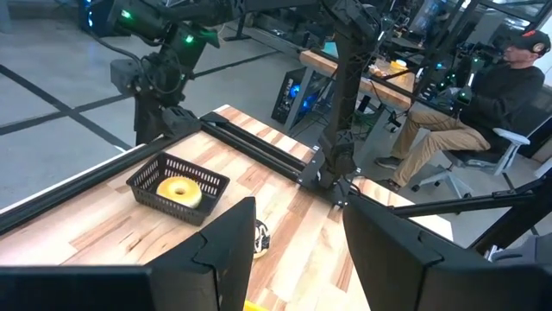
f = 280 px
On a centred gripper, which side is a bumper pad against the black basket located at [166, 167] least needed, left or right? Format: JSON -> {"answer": "right"}
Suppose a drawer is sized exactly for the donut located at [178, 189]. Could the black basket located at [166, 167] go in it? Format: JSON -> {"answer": "no"}
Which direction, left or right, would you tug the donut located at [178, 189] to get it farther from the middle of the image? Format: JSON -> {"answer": "left"}
